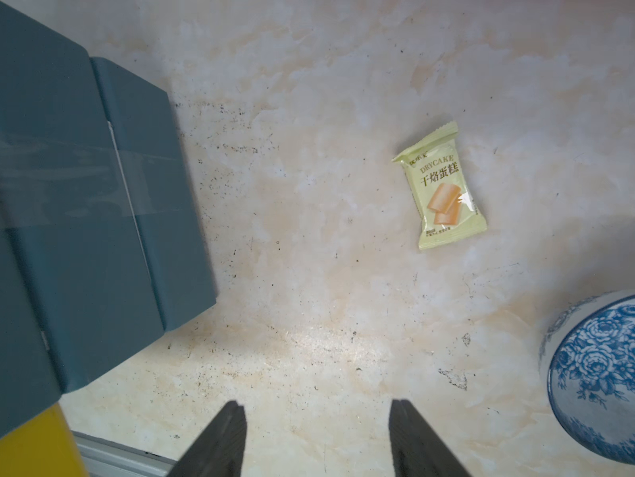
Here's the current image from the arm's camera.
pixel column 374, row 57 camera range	228 mm.
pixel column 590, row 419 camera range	195 mm.
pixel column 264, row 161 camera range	260 mm.
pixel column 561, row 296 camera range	219 mm.
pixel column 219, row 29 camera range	253 mm.
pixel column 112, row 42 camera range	279 mm.
